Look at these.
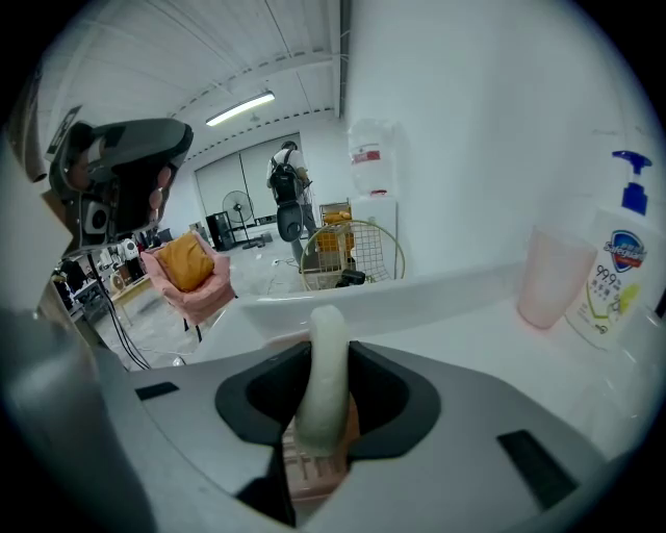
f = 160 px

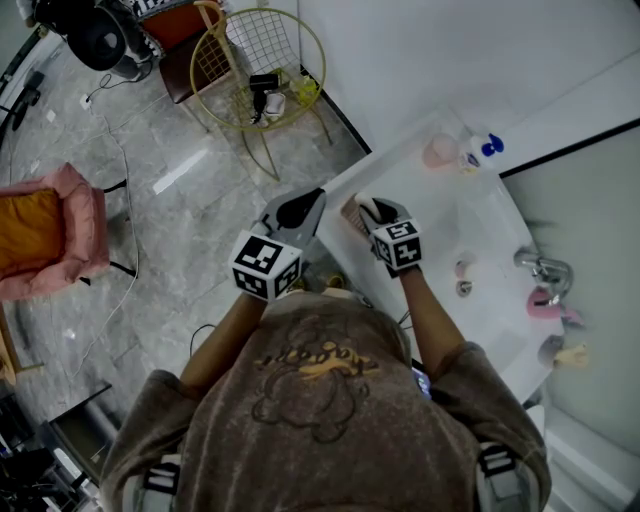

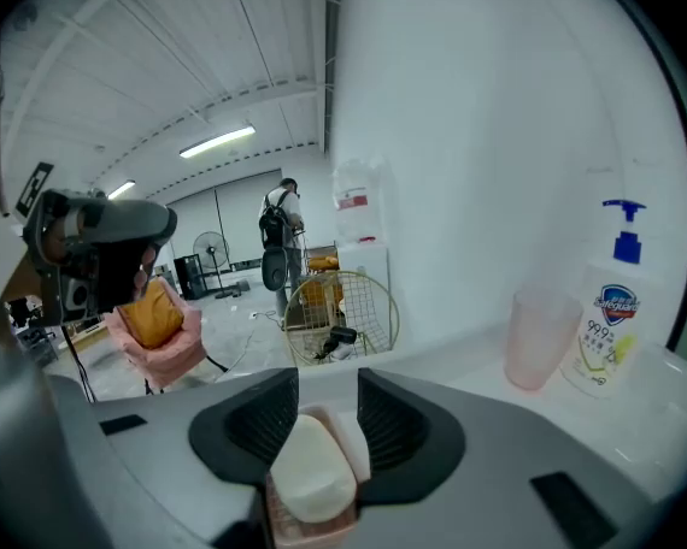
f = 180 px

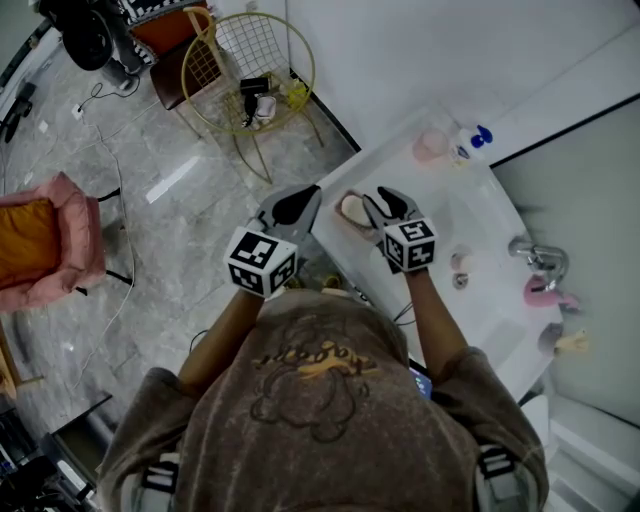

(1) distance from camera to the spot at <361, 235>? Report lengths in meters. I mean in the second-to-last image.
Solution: 1.103
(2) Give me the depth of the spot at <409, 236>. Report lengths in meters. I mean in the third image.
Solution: 0.787
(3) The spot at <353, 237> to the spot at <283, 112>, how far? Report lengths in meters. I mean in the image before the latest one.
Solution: 2.775
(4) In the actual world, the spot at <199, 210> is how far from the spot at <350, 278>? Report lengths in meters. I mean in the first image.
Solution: 5.797
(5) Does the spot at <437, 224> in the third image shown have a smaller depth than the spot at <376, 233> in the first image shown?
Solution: yes
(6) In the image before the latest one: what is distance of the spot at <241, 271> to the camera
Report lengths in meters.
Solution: 4.061
